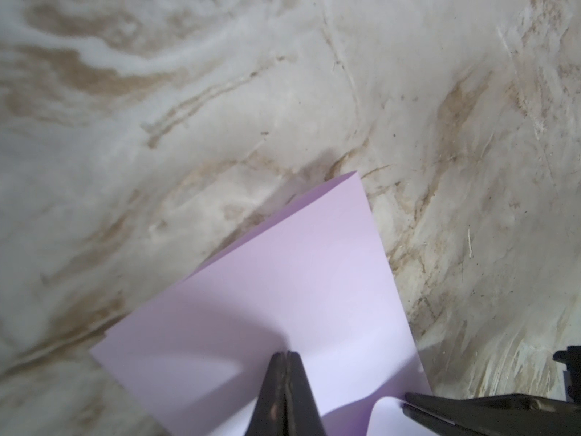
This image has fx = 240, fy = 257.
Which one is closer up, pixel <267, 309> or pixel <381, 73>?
pixel <267, 309>
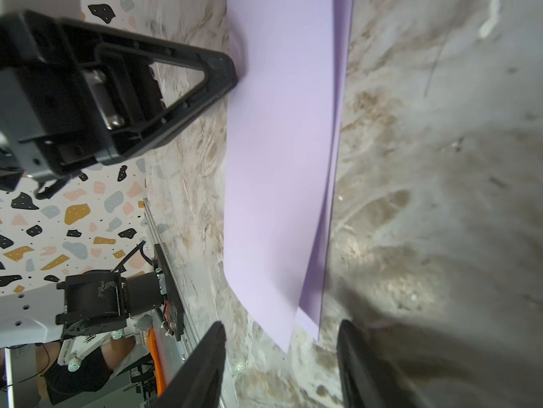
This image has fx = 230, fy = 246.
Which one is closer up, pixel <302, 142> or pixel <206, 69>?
pixel <302, 142>
